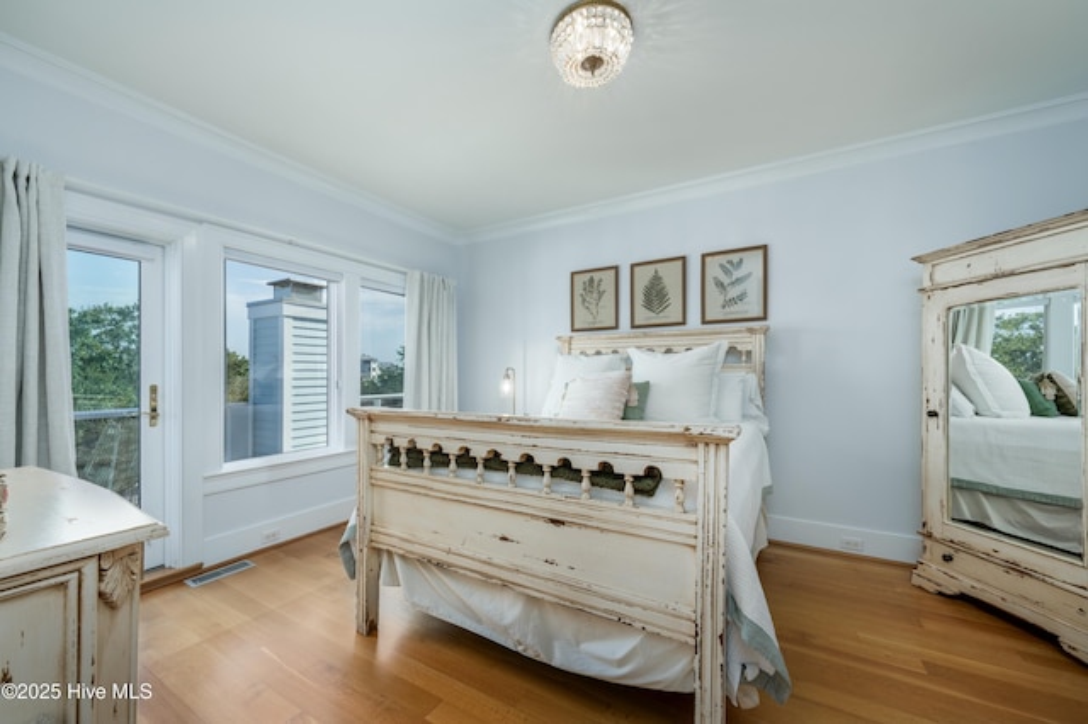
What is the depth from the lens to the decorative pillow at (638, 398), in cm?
253.7
